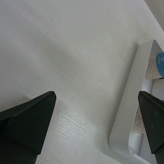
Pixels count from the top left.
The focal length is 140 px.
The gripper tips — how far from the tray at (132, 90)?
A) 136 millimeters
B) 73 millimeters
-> A
